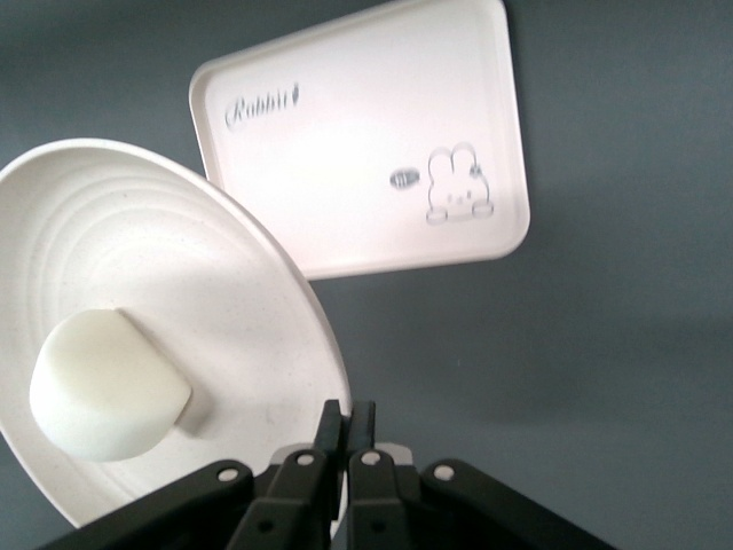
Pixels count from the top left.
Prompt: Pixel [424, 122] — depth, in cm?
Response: About 38.6 centimetres from the camera.

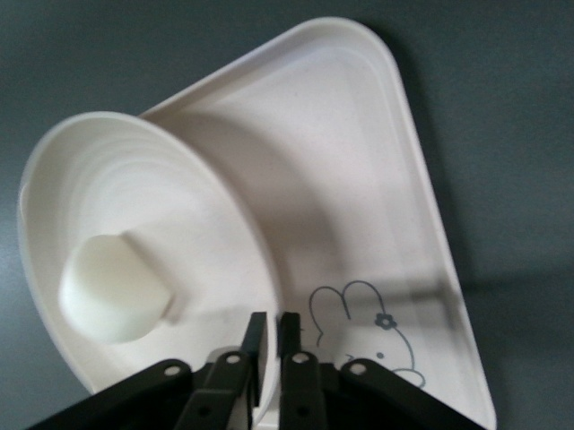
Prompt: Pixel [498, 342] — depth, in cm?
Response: About 16.0 centimetres from the camera.

